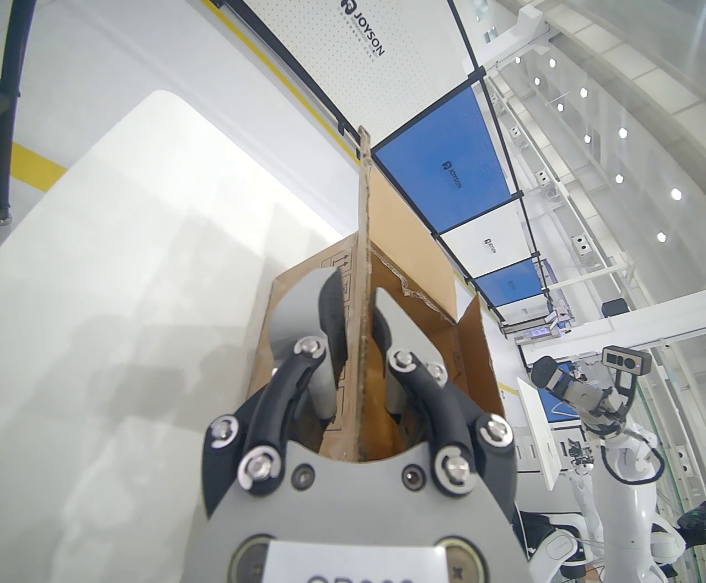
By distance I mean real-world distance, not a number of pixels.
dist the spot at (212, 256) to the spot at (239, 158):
19 centimeters.
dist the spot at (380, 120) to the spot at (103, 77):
183 centimeters.
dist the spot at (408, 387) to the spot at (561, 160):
859 centimeters.
